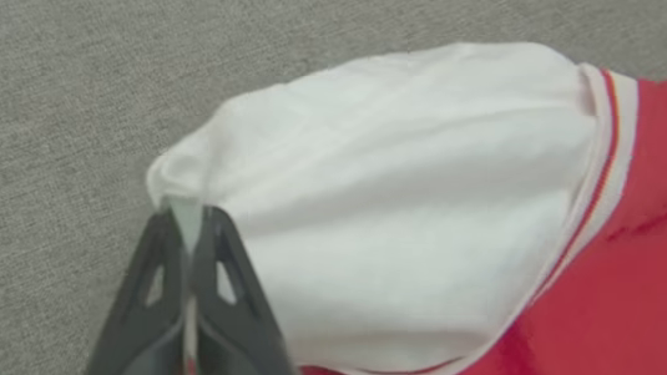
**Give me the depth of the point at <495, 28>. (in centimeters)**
26.5cm.

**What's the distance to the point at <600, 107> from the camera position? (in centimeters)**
18.1cm.

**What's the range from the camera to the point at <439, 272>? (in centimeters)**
15.3cm.

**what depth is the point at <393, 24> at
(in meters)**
0.253m.

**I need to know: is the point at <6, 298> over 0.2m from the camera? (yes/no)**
No.

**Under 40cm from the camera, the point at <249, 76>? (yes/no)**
Yes.

